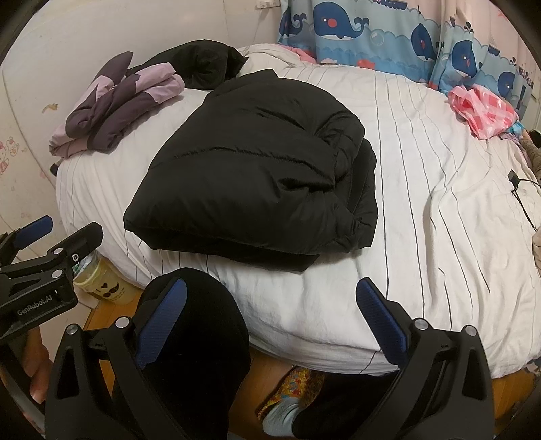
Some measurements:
Is pixel column 373, row 140 nearer the camera than pixel column 429, row 292, or is it the reverse? Pixel column 429, row 292
What is the Euclidean distance between pixel column 210, row 81 and pixel column 357, row 275? Roughly 689 millimetres
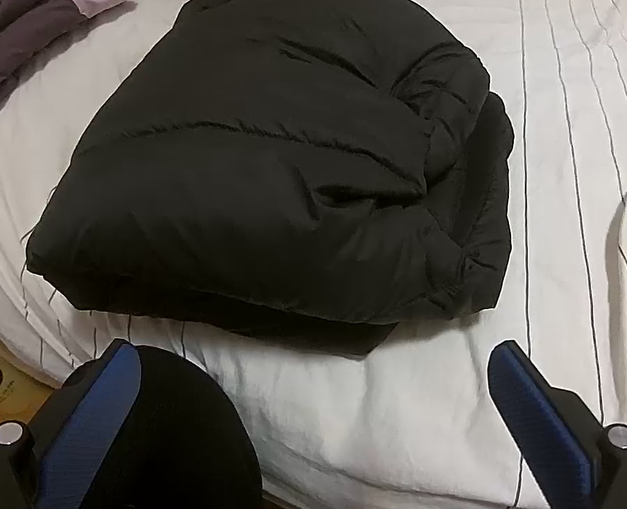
Is pixel column 543, row 149 nearer the camera than pixel column 248, row 244, or is it the reverse? Pixel column 248, row 244
What is the Euclidean distance between pixel column 571, row 314 and pixel column 96, row 148? Roughly 340 millimetres
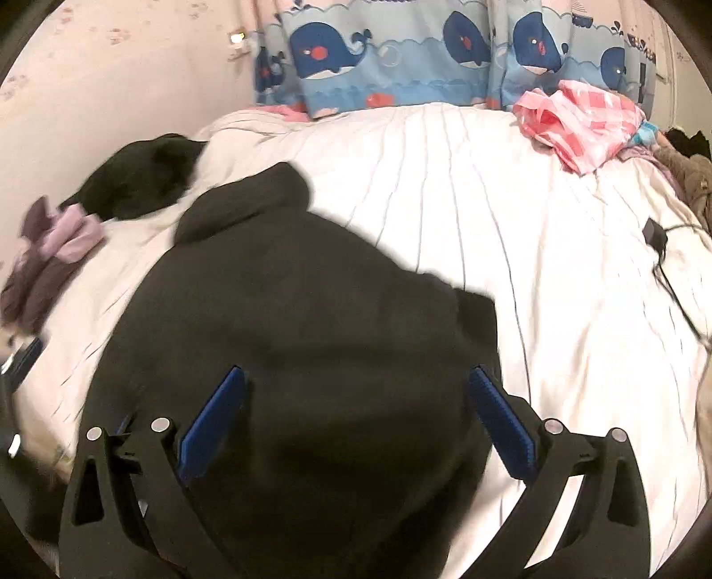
Is pixel column 523, row 244 nearer the camera than pixel column 433, row 182, or is it the reverse? Pixel column 523, row 244
What is the Euclidean distance between pixel column 175, row 140 and pixel column 523, row 244? Roughly 871 millimetres
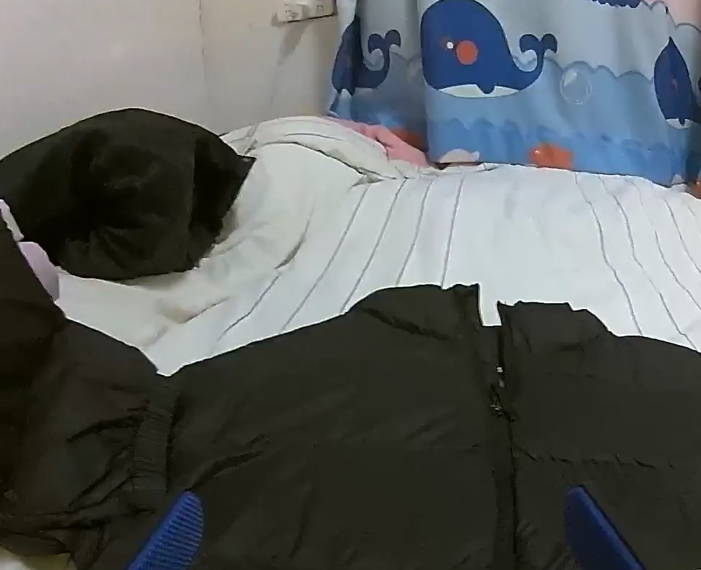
Is pixel column 294, row 106 nearer the camera than pixel column 509, row 351, or is it the reverse? Pixel column 509, row 351
What is the Euclidean distance between pixel column 509, row 351 and pixel column 617, row 122? Roughly 768 millimetres
